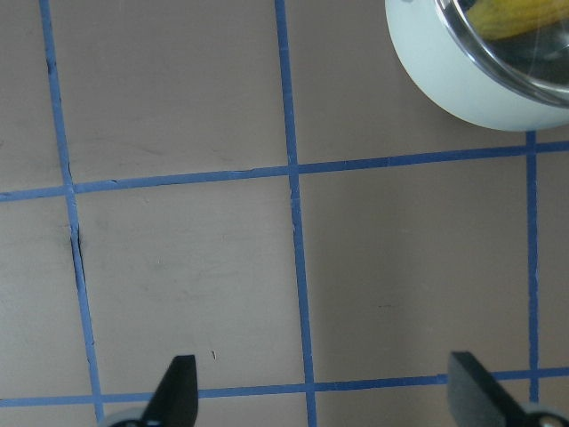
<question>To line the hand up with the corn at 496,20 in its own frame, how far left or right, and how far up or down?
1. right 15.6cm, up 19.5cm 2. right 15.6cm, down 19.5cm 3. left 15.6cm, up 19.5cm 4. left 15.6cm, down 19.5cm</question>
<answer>1</answer>
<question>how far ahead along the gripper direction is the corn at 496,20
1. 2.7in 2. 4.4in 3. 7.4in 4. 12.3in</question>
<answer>3</answer>
